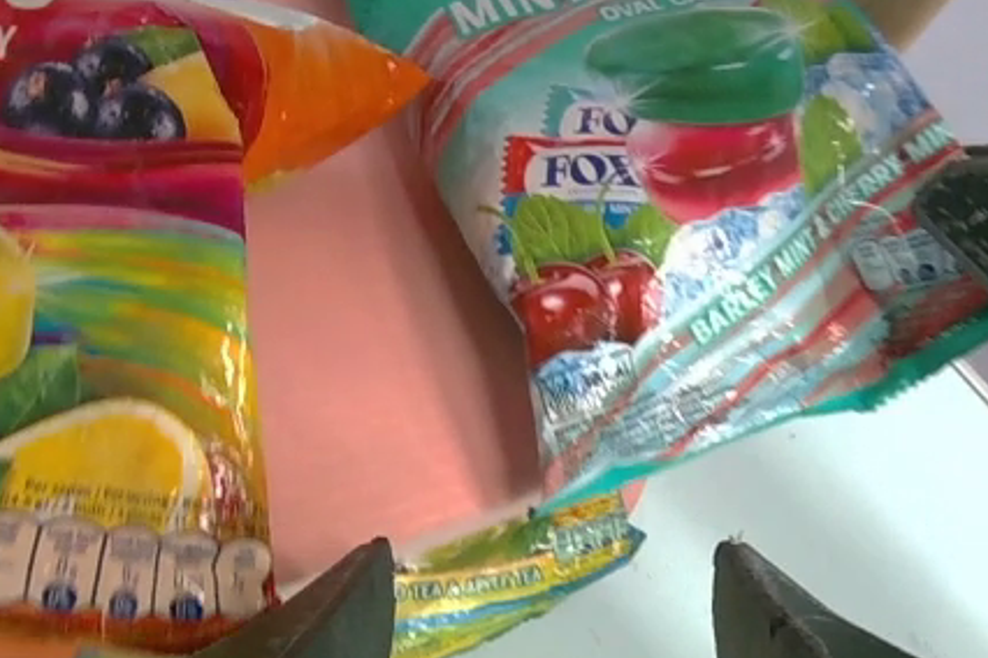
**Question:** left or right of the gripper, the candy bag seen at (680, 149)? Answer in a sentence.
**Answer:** In this image, the candy bag seen at (680, 149) sits on the gripper's right.

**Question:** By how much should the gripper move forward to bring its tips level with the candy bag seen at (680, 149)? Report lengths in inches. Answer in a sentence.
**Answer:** The approach-axis offset between the TCP and the candy bag seen at (680, 149) is 3.4 in.

